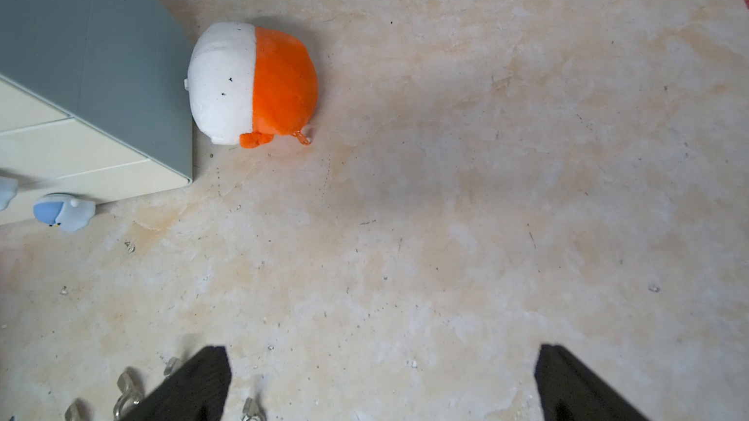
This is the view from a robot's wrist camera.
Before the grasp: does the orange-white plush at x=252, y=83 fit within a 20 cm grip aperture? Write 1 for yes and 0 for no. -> 1
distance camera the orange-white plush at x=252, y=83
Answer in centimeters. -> 23.1
